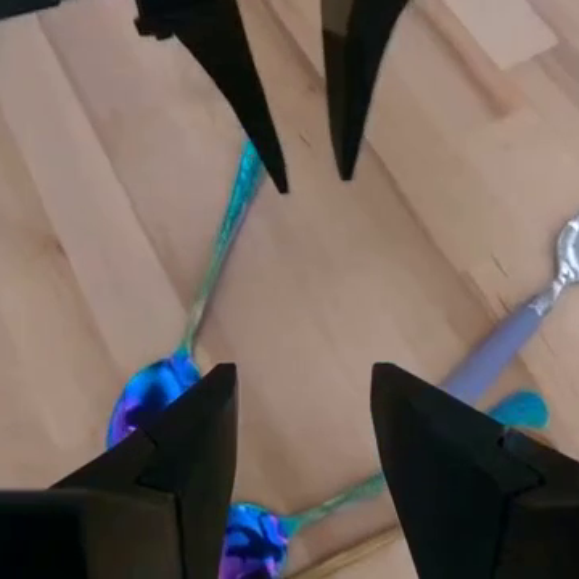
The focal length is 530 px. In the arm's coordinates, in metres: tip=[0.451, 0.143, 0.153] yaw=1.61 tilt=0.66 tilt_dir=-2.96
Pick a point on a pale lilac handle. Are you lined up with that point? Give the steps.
Pale lilac handle: at (512, 335)
Spot straight below the gripper: (320, 420)
Gap right in the image: about 0.097 m
Gap up in the image: about 0.039 m
Image right, in the arm's axes = (cos(yaw), sin(yaw)) = (cos(1.61), sin(1.61)) = (-0.039, 0.999)
Image up, in the arm's axes = (-sin(yaw), cos(yaw)) = (-0.999, -0.039)
Move = gap right * image right + gap up * image up = 0.097 * (-0.039, 0.999) + 0.039 * (-0.999, -0.039) = (-0.043, 0.095) m
Goal = tip + move = (0.451, 0.143) + (-0.043, 0.095) = (0.408, 0.238) m
Length of the move = sqrt((-0.043)^2 + 0.095^2) = 0.104 m
Lined up (within 0.02 m)? 0.104 >= 0.02, so no
